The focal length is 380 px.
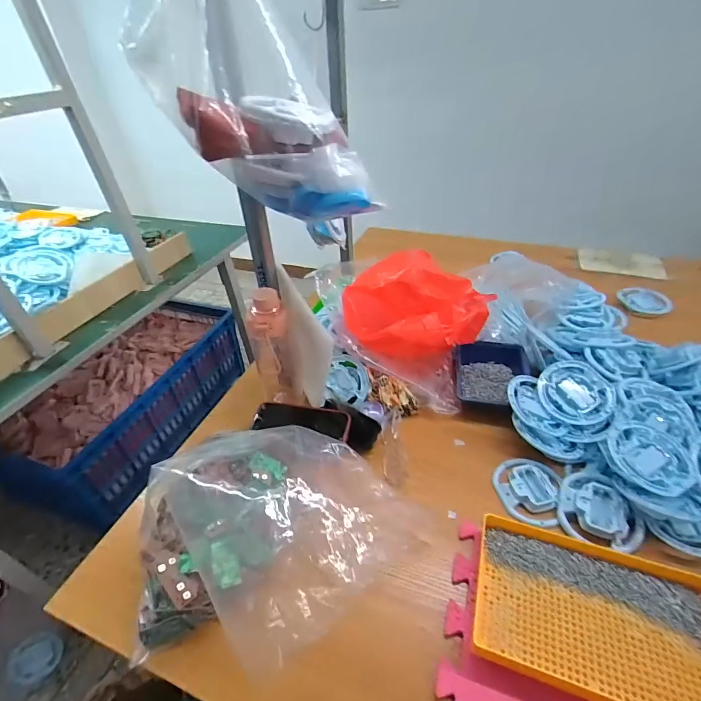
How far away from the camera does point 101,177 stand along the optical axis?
2.958 feet

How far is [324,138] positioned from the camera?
0.410m

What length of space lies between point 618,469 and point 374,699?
0.410 m

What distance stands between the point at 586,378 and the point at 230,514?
578mm

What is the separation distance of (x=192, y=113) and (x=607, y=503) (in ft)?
2.227

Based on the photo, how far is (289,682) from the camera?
1.302 feet

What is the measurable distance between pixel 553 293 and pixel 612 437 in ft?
1.125

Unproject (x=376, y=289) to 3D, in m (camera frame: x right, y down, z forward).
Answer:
(0.044, -0.102, 0.643)

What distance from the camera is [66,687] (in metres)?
1.005

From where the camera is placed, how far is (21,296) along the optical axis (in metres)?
0.859

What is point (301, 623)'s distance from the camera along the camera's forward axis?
43.6cm

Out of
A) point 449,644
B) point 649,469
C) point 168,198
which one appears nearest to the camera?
point 449,644

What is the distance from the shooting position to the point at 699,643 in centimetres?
40.0

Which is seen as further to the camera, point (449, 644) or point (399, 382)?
point (399, 382)

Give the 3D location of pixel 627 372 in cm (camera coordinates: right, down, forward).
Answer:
(48.0, 3.8, 66.5)

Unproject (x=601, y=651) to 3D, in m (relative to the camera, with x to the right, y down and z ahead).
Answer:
(0.260, 0.312, 0.398)

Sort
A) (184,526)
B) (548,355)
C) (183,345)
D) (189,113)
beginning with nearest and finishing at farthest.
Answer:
(189,113) < (184,526) < (548,355) < (183,345)

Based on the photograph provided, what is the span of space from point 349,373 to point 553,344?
413 mm

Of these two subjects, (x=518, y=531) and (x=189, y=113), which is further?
(x=518, y=531)

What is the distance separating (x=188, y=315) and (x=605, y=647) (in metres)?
1.706

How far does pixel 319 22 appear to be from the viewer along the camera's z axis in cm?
61.8

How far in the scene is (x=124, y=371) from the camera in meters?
1.336

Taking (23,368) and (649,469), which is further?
(23,368)
